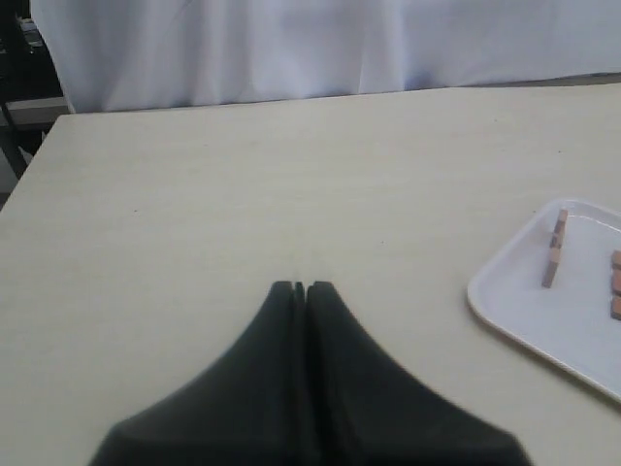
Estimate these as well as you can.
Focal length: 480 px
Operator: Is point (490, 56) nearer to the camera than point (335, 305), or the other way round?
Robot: point (335, 305)
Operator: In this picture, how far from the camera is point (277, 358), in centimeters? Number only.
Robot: 7.9
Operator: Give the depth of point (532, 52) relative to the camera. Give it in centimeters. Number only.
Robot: 65.2
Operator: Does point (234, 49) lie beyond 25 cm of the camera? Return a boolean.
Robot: True
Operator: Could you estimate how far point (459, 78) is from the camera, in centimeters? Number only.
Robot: 67.1
